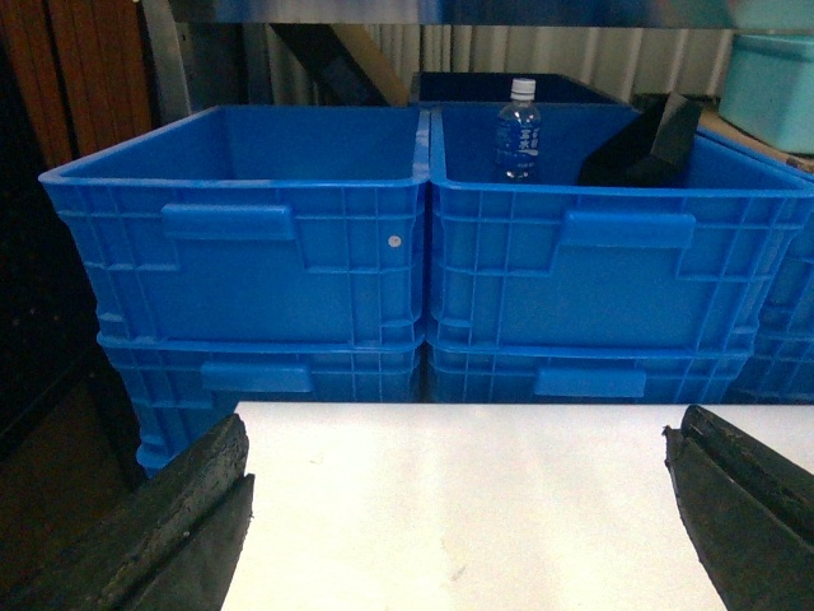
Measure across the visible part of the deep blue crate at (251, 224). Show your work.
Physical size ≈ 29.6 cm
Opposite edges: (66, 221), (423, 227)
Size in the image = sqrt((423 - 66)^2 + (227 - 221)^2) = 357 px
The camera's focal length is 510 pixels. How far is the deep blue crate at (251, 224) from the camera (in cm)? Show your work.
Distance from the camera = focal length * physical size / size in the image = 510 * 29.6 / 357 = 42.3 cm
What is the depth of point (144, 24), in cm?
68.9
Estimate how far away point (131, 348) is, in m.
0.471
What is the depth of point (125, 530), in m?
0.071
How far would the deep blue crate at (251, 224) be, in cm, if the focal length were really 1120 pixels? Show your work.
Distance from the camera = focal length * physical size / size in the image = 1120 * 29.6 / 357 = 92.9 cm
